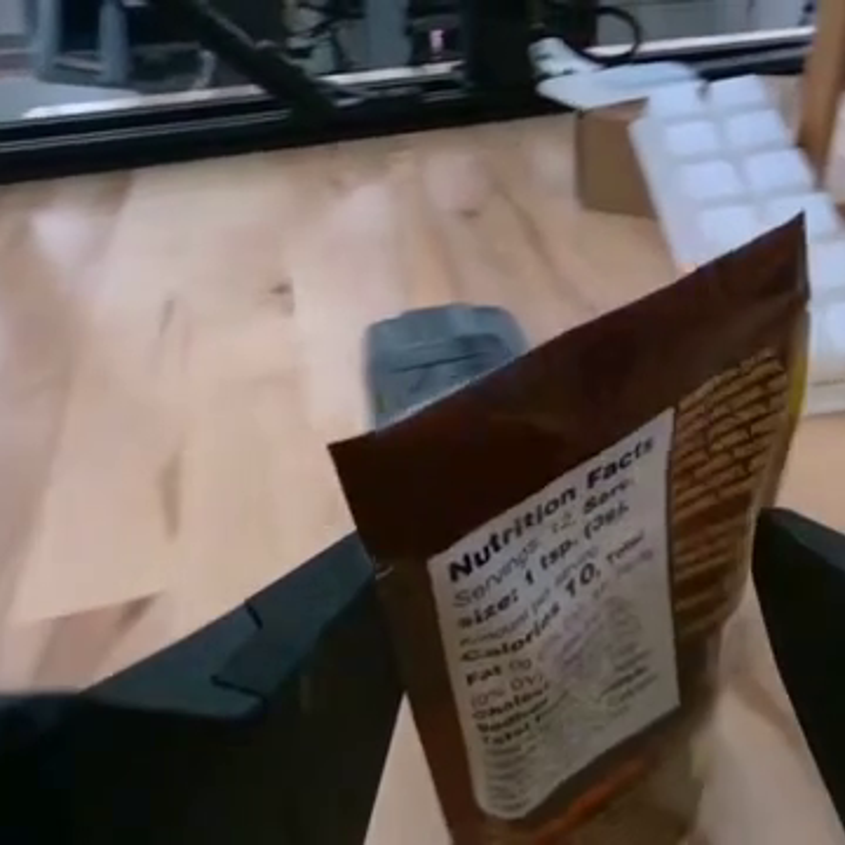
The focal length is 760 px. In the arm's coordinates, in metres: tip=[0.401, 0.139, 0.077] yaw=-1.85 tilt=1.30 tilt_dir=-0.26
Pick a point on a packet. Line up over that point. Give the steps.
Packet: at (559, 496)
Going straight down, the gripper lands at: (601, 839)
Offset right in the image ≈ -0.004 m
Offset up in the image ≈ -0.014 m (measured in the arm's xy plane; from this camera angle, the point appears above the landing spot)
Image right, in the arm's axes = (cos(yaw), sin(yaw)) = (cos(-1.85), sin(-1.85)) = (-0.276, -0.961)
Image up, in the arm's axes = (-sin(yaw), cos(yaw)) = (0.961, -0.276)
Move = offset right * image right + offset up * image up = -0.004 * (-0.276, -0.961) + (-0.014) * (0.961, -0.276) = (-0.012, 0.008) m
Target = tip + move = (0.401, 0.139) + (-0.012, 0.008) = (0.389, 0.147) m
Length of the move = sqrt((-0.012)^2 + 0.008^2) = 0.014 m
Lined up to begin with (within 0.02 m)? 0.014 < 0.02, so yes
